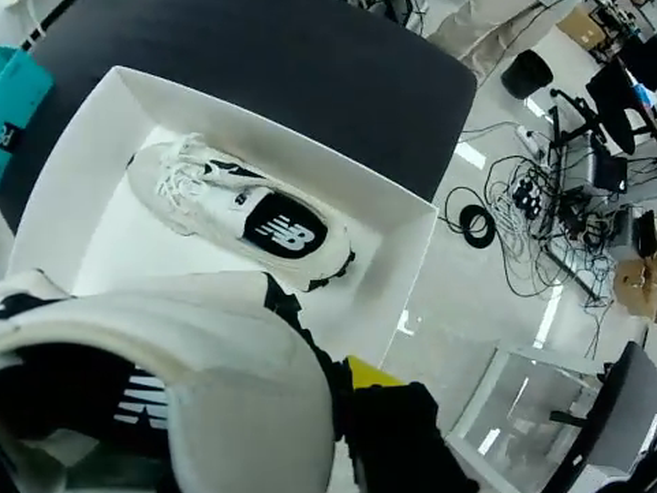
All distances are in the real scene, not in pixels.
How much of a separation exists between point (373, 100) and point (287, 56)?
15.5 centimetres

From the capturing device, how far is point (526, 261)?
121.2cm

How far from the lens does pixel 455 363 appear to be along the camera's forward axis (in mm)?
1125

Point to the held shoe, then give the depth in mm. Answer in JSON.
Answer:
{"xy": [202, 400], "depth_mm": 56}

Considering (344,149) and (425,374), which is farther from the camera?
(425,374)

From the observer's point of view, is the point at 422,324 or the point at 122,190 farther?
the point at 422,324

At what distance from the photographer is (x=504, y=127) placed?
129.7cm

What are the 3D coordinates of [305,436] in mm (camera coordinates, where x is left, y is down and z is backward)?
(6, 51, -65)

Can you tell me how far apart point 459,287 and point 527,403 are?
0.67m

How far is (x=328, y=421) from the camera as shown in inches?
2.94

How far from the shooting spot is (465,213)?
1.20 m

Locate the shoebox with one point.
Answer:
(58, 201)

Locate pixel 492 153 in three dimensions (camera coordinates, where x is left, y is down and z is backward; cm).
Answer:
(-85.0, -48.4, -126.2)

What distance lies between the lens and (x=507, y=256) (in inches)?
47.39

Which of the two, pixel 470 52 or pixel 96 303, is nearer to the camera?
pixel 96 303

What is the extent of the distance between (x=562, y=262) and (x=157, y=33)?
1.82 meters

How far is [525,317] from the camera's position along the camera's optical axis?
3.884ft

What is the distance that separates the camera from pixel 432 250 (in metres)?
1.17

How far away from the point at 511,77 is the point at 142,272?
6.541 feet
